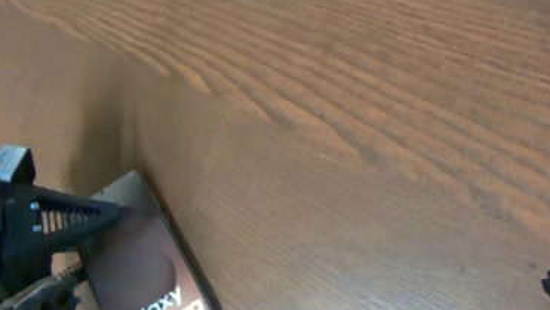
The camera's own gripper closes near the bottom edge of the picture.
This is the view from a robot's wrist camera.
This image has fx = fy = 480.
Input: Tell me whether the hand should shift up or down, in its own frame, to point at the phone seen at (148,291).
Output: The gripper should go down.
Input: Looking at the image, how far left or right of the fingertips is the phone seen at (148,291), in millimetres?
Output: Probably 122 millimetres to the left.
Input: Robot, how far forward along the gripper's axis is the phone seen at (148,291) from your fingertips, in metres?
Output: About 0.22 metres, forward only.
